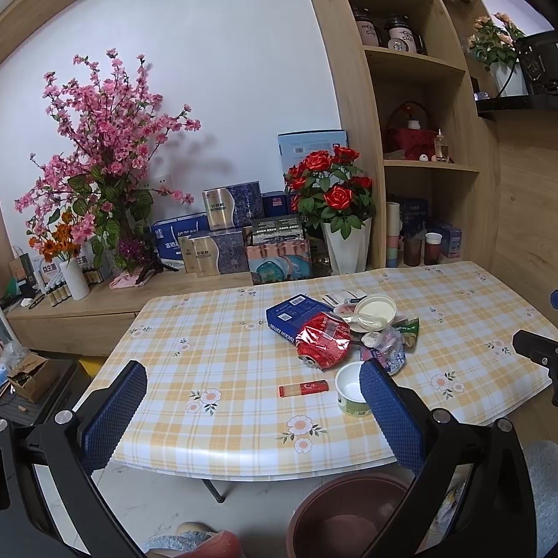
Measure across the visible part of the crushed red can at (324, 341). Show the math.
Real span ≈ 10.0 cm
Endpoints: (298, 332), (348, 350)
Span in the image = √((348 - 298)² + (350 - 332)²) = 53 px
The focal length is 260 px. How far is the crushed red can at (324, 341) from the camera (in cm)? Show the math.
Depth = focal length × real span / span in the image = 260 × 10.0 / 53 = 49.1 cm
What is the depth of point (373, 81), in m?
0.761
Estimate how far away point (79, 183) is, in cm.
83.2
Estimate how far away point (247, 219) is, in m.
0.976
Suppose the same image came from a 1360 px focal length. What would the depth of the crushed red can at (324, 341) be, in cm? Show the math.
Depth = focal length × real span / span in the image = 1360 × 10.0 / 53 = 256.6 cm
